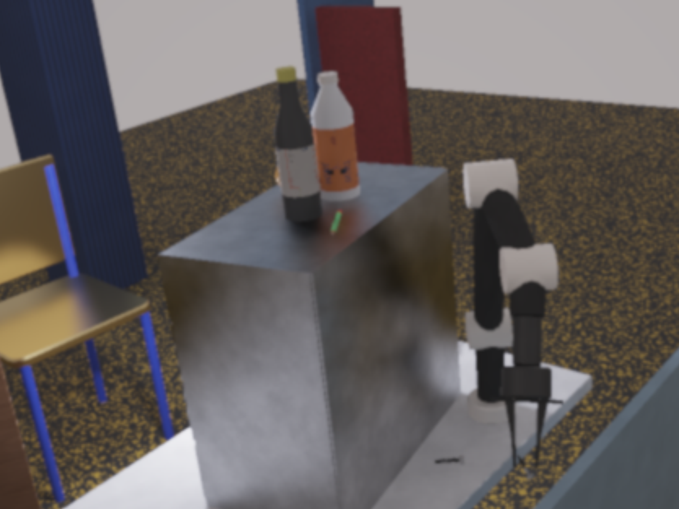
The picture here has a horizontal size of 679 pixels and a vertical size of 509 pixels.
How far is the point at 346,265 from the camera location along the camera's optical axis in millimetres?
1352

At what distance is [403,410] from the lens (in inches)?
62.06

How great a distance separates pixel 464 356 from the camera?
193.7 centimetres

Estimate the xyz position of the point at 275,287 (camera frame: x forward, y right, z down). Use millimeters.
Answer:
(1309, -87, 45)

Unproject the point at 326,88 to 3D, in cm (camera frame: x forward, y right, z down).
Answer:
(149.1, -2.0, -26.0)

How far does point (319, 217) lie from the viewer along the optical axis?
1.476 metres

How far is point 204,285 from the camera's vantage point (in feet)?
4.511

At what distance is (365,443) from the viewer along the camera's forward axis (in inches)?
57.68

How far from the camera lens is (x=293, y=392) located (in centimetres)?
137.0

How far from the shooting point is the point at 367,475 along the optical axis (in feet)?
4.861

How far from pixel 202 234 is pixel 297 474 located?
390 mm

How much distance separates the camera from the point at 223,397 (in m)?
1.445

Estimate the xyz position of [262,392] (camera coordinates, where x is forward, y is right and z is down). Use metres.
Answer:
(1.400, -0.113, 0.204)
